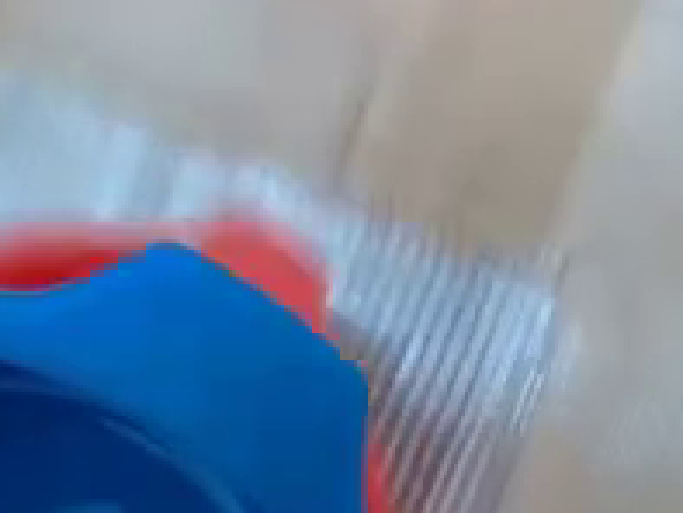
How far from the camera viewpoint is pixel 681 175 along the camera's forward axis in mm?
206

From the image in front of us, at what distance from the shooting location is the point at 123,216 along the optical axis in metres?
0.210

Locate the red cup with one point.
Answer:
[275,261]

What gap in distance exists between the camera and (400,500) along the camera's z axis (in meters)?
0.200

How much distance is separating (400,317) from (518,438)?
30mm

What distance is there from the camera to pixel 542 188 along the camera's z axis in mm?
207

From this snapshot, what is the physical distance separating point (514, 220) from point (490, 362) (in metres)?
0.026

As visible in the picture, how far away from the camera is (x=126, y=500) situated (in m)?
0.132

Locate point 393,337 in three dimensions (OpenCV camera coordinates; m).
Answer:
(0.009, 0.015, 0.204)

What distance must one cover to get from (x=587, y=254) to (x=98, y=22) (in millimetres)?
100

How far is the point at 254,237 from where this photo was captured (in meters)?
0.208

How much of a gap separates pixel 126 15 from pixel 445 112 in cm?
6.2

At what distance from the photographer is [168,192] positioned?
0.690ft

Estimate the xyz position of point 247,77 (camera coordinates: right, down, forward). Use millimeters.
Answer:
(-18, -32, 213)

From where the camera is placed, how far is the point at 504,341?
0.203 meters
